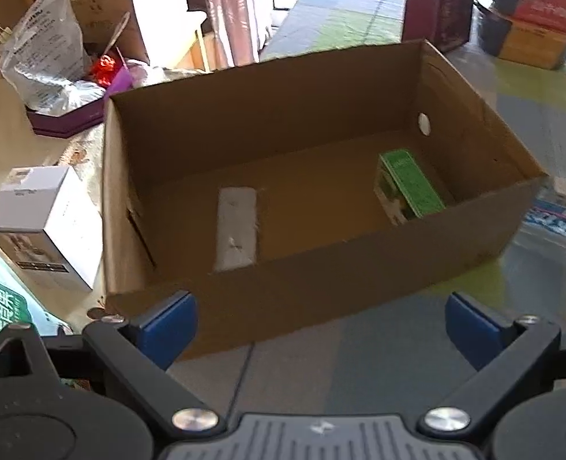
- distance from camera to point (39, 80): 915 millimeters
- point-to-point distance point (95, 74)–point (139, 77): 123 millimeters
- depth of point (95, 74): 998 millimeters
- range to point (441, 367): 337 millimeters
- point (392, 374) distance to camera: 338 millimeters
